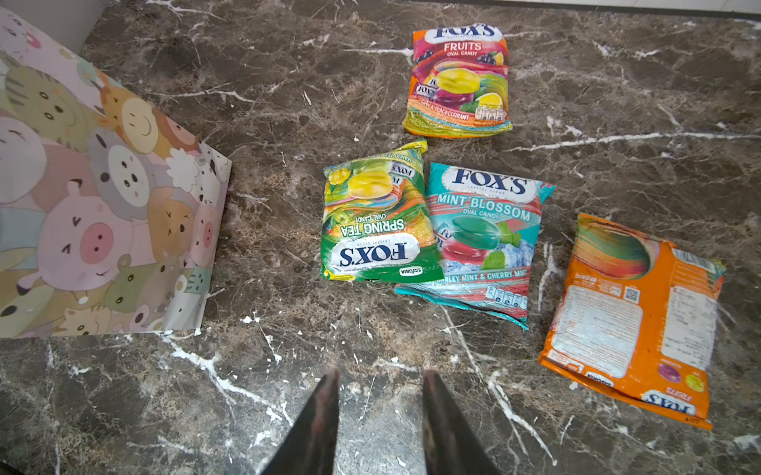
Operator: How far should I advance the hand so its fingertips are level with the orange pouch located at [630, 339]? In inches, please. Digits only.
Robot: 4.1
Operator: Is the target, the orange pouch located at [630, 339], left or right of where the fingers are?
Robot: right
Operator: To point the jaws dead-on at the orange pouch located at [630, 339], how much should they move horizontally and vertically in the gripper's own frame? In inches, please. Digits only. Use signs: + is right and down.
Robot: [8.6, 3.6]
